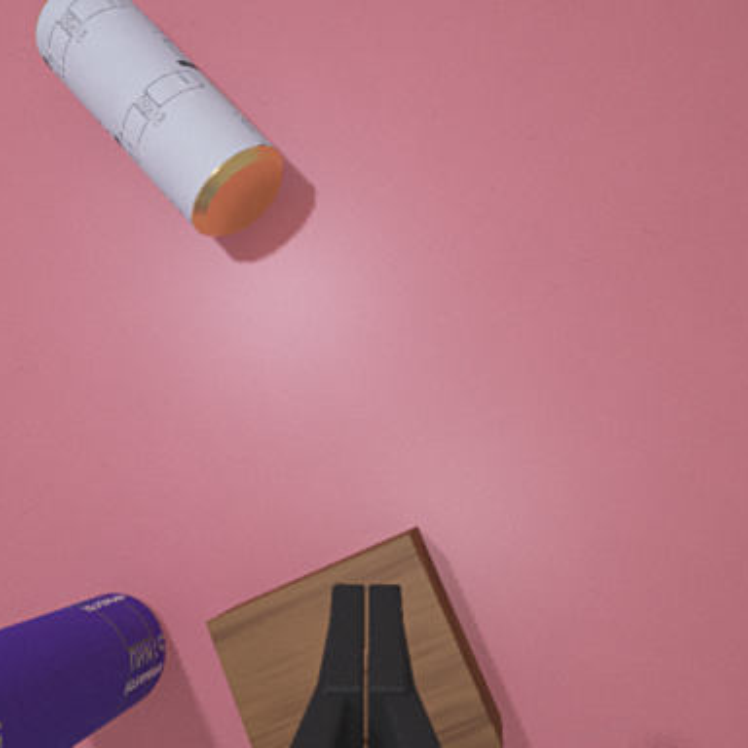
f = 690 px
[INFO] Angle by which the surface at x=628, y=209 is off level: 0 deg
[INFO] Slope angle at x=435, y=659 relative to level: 0 deg
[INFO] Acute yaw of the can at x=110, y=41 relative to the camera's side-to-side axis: 48 deg
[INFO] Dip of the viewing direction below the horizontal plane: 78 deg
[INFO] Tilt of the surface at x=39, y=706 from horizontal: 90 deg
